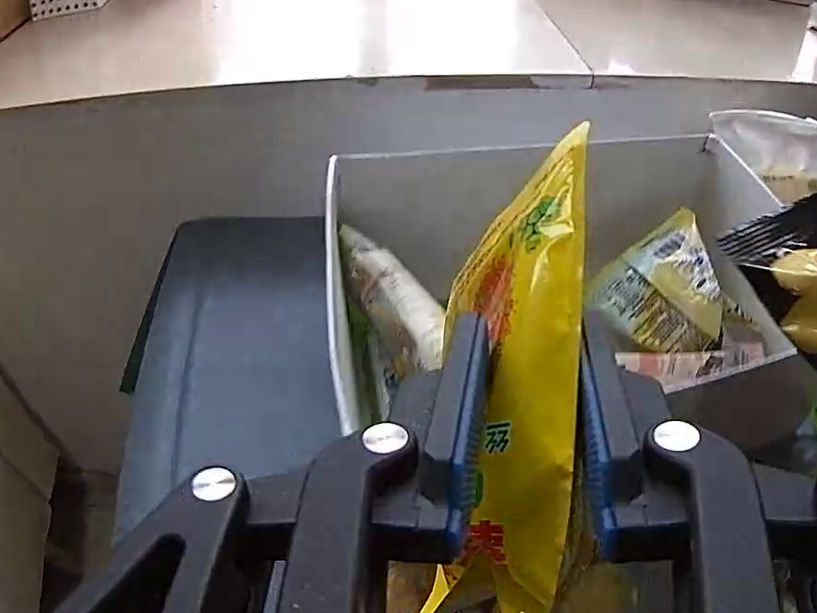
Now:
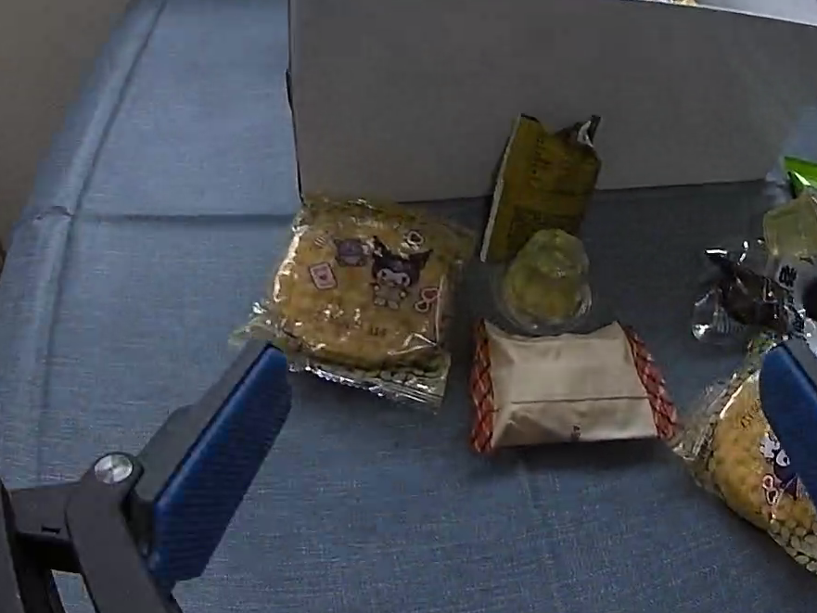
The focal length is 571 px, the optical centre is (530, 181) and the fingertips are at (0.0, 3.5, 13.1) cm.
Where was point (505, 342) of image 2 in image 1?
out of view
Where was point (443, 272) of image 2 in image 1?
[511, 608]
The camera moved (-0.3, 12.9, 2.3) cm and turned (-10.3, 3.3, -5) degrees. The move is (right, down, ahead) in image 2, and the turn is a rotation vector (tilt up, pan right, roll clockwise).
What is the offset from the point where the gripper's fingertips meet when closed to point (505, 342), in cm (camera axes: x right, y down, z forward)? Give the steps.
Match in image 1: out of view, so can't triangulate
Depth ≈ 22.1 cm
Right of the camera ≈ -1.0 cm
Down from the camera ≈ 6.4 cm
Offset = (right, down, depth) - fingertips = (-1.0, 6.4, 22.1) - (0.0, 3.5, 13.1) = (-1.0, 2.9, 9.0) cm
Between the fingers? no
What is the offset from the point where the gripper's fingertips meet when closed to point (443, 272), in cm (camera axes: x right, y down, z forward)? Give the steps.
Match in image 1: (511, 608)
Lens distortion: too large to triangulate
Depth ≈ 23.8 cm
Right of the camera = (x - centre x) · depth / focal length = (443 - 530) · 23.8 / 571 = -3.6 cm
Down from the camera = (y - centre y) · depth / focal length = (272 - 181) · 23.8 / 571 = 3.8 cm
Offset = (right, down, depth) - fingertips = (-3.6, 3.8, 23.8) - (0.0, 3.5, 13.1) = (-3.6, 0.3, 10.7) cm
Between the fingers? no
